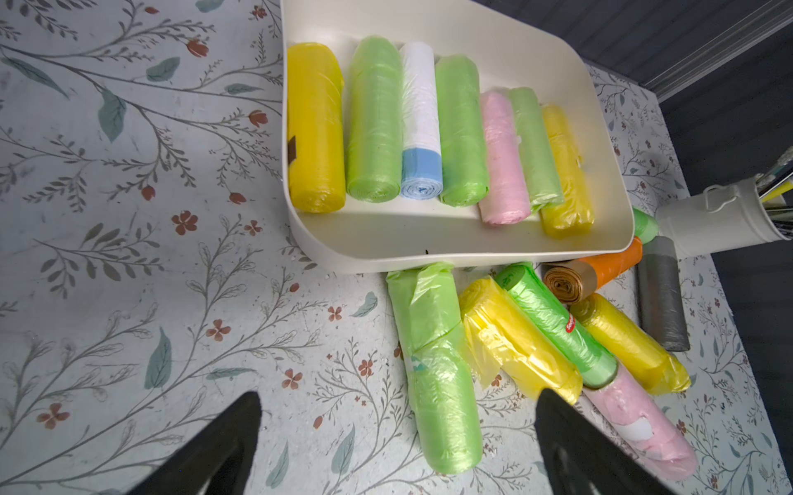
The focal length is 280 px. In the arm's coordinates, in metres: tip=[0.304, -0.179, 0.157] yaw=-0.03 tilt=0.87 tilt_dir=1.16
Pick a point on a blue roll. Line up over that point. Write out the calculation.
Blue roll: at (422, 169)
Spot straight below the gripper: (325, 371)
Error right in the image: about 0.065 m
Error up in the image: about 0.158 m
Image right, in the arm's axes = (cos(yaw), sin(yaw)) = (cos(-0.03), sin(-0.03)) = (1.000, -0.030)
Image up, in the arm's axes = (-sin(yaw), cos(yaw)) = (0.030, 1.000)
Move = error right * image right + error up * image up = 0.065 * (1.000, -0.030) + 0.158 * (0.030, 1.000) = (0.070, 0.156) m
Goal = tip + move = (0.304, -0.179) + (0.070, 0.156) = (0.374, -0.023) m
Distance to move = sqrt(0.070^2 + 0.156^2) = 0.171 m
Lined up before moving (within 0.02 m)? 0.171 >= 0.02, so no
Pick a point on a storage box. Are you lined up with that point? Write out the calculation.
Storage box: at (397, 234)
Spot straight below the gripper: (325, 371)
Error right in the image: about 0.060 m
Error up in the image: about 0.114 m
Image right, in the arm's axes = (cos(yaw), sin(yaw)) = (cos(-0.03), sin(-0.03)) = (1.000, -0.030)
Image up, in the arm's axes = (-sin(yaw), cos(yaw)) = (0.030, 1.000)
Move = error right * image right + error up * image up = 0.060 * (1.000, -0.030) + 0.114 * (0.030, 1.000) = (0.063, 0.112) m
Goal = tip + move = (0.304, -0.179) + (0.063, 0.112) = (0.367, -0.067) m
Distance to move = sqrt(0.063^2 + 0.112^2) = 0.129 m
Lined up (within 0.02 m)? 0.129 >= 0.02, so no
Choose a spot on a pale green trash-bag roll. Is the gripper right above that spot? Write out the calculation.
Pale green trash-bag roll: at (422, 291)
Spot straight below the gripper: (325, 371)
Error right in the image: about 0.066 m
Error up in the image: about 0.056 m
Image right, in the arm's axes = (cos(yaw), sin(yaw)) = (cos(-0.03), sin(-0.03)) = (1.000, -0.030)
Image up, in the arm's axes = (-sin(yaw), cos(yaw)) = (0.030, 1.000)
Move = error right * image right + error up * image up = 0.066 * (1.000, -0.030) + 0.056 * (0.030, 1.000) = (0.068, 0.054) m
Goal = tip + move = (0.304, -0.179) + (0.068, 0.054) = (0.372, -0.125) m
Distance to move = sqrt(0.068^2 + 0.054^2) = 0.087 m
Lined up (within 0.02 m)? 0.087 >= 0.02, so no
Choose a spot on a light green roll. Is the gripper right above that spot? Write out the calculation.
Light green roll: at (541, 174)
Spot straight below the gripper: (325, 371)
Error right in the image: about 0.210 m
Error up in the image: about 0.183 m
Image right, in the arm's axes = (cos(yaw), sin(yaw)) = (cos(-0.03), sin(-0.03)) = (1.000, -0.030)
Image up, in the arm's axes = (-sin(yaw), cos(yaw)) = (0.030, 1.000)
Move = error right * image right + error up * image up = 0.210 * (1.000, -0.030) + 0.183 * (0.030, 1.000) = (0.215, 0.177) m
Goal = tip + move = (0.304, -0.179) + (0.215, 0.177) = (0.519, -0.002) m
Distance to move = sqrt(0.215^2 + 0.177^2) = 0.278 m
Lined up (within 0.02 m)? 0.278 >= 0.02, so no
